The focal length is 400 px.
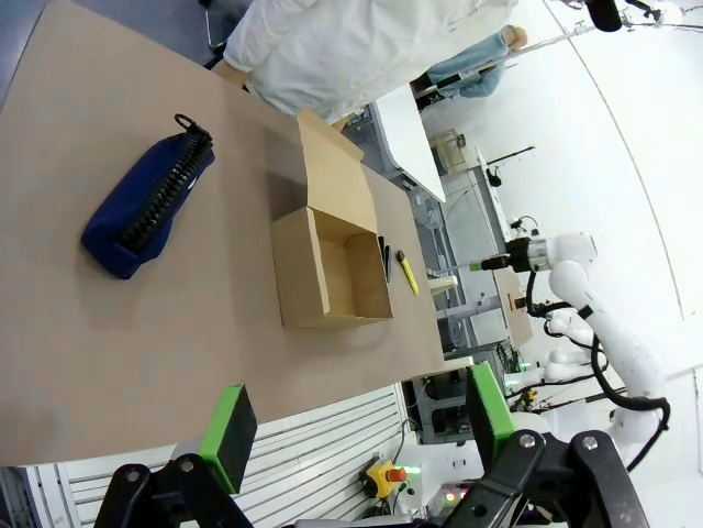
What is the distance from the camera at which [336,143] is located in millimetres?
790

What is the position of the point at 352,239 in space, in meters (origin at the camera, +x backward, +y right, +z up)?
(-0.851, 0.000, 0.065)

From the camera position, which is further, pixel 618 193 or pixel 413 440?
pixel 618 193

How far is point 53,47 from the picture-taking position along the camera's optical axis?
357mm

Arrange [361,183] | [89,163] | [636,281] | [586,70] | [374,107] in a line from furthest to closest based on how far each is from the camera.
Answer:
[586,70], [636,281], [374,107], [361,183], [89,163]

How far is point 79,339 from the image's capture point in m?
0.344

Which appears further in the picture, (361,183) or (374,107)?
(374,107)

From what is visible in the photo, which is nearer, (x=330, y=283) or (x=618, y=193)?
(x=330, y=283)

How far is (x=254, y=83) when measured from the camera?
816mm

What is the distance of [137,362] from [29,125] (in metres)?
0.309

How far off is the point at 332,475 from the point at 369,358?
290 millimetres

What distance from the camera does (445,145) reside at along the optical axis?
4.317m

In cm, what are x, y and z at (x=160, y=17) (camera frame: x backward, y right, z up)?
(-160.3, -99.4, 131.3)

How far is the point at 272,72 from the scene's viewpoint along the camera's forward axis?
30.90 inches

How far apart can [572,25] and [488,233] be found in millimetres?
3005

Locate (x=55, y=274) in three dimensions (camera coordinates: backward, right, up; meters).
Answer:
(-0.337, -0.312, -0.005)

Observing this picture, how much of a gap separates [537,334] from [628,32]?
12.995 ft

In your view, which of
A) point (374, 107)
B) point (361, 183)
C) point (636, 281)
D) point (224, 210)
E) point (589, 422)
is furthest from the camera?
point (636, 281)

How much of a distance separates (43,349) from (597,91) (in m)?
5.144

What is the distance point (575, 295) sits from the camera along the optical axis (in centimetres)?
86.2

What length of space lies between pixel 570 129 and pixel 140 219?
4.729 meters

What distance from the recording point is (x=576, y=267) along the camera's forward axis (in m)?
0.873

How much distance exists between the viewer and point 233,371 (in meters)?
0.520
